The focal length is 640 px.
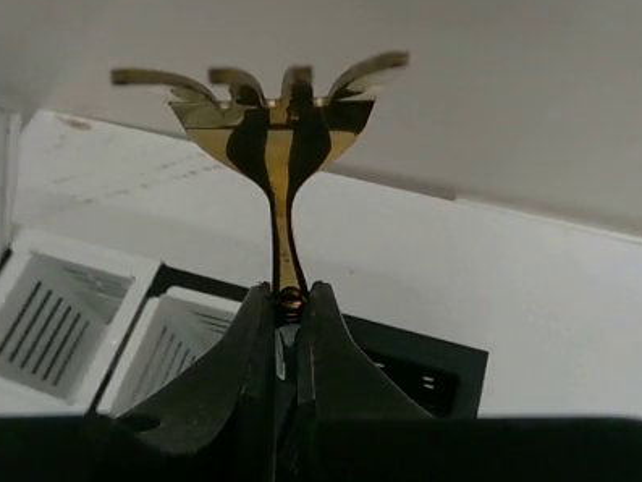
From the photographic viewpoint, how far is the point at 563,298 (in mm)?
455

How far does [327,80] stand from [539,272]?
0.207 m

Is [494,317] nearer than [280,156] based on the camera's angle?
No

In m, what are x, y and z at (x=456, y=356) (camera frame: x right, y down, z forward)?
(0.066, 0.056, 0.313)

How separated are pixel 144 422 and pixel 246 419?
0.012 metres

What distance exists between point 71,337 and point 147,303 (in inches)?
4.72

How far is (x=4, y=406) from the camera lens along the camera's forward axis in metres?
0.343

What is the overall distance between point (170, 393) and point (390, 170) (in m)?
0.440

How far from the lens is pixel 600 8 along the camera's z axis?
31.4cm

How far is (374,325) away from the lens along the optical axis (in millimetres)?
326

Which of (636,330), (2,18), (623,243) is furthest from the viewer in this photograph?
(2,18)

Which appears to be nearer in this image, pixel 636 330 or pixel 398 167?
pixel 636 330

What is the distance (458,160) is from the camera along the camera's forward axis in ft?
1.541

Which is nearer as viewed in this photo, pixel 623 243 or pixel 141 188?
pixel 623 243

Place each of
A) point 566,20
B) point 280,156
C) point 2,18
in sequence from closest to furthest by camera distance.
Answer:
1. point 280,156
2. point 566,20
3. point 2,18

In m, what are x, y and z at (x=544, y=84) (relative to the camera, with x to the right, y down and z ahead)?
(0.132, -0.092, 0.373)

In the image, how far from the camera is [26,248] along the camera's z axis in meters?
0.389

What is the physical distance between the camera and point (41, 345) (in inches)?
16.31

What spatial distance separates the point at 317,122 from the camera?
122 mm

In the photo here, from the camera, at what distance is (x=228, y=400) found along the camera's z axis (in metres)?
0.082

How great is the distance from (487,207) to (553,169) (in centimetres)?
7.3

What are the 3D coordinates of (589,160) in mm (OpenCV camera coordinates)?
(177, -53, 419)

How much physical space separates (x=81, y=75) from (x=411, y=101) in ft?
0.992
